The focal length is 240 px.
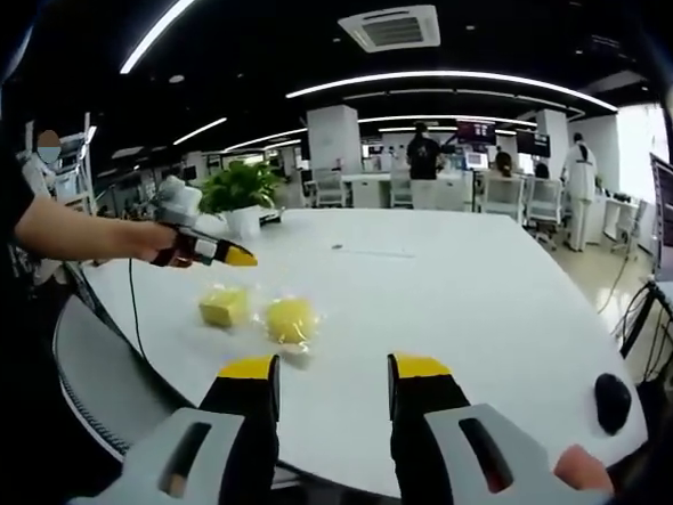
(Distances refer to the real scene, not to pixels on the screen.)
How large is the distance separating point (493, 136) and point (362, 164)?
3.698 metres

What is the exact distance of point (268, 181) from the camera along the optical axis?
92.4cm

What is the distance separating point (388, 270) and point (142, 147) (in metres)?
6.565

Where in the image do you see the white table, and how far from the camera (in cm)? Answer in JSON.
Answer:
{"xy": [457, 290], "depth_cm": 45.0}

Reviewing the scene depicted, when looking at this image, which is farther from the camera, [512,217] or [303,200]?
[303,200]

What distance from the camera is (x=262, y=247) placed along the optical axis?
81.3cm

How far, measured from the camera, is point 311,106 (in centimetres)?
514.6

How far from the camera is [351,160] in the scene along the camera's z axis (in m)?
5.566

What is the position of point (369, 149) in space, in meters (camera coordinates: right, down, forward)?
(0.835, -2.615, 5.721)

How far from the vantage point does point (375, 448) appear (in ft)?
0.605

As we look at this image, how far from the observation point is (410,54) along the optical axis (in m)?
2.618

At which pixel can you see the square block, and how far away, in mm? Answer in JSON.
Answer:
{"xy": [225, 306], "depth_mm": 397}

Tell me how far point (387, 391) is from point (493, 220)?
0.955 meters

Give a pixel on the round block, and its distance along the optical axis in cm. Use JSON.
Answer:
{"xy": [291, 319], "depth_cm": 35.9}

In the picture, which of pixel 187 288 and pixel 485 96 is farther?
pixel 485 96

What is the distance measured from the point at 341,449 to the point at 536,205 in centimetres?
315.0

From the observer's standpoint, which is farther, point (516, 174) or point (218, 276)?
point (516, 174)

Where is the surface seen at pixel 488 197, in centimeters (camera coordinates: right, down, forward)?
(156.1, -55.5, 207.0)

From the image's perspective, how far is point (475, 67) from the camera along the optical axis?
256.1 cm

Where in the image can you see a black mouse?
(613,400)

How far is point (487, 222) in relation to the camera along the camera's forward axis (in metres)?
0.874

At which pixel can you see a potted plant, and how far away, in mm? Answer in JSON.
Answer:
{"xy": [240, 190], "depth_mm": 842}
